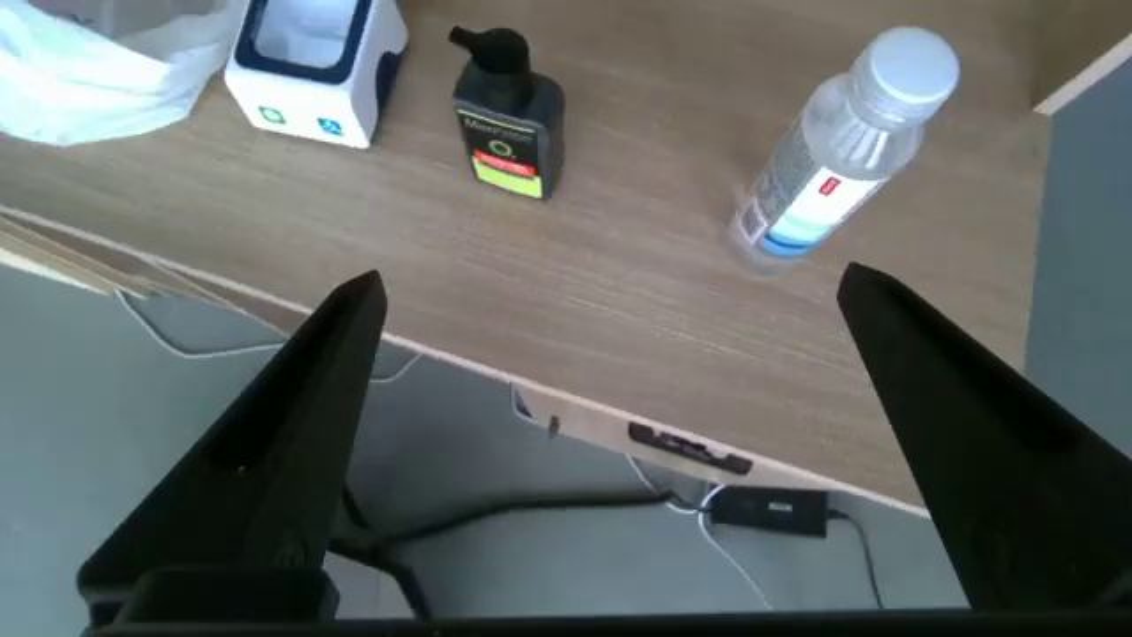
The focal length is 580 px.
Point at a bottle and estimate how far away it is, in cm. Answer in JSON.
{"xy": [508, 99], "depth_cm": 33.9}
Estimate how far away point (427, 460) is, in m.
1.005
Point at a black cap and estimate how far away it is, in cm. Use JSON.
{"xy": [497, 46], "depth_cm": 32.0}
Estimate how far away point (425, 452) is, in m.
1.007
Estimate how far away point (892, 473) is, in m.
0.374
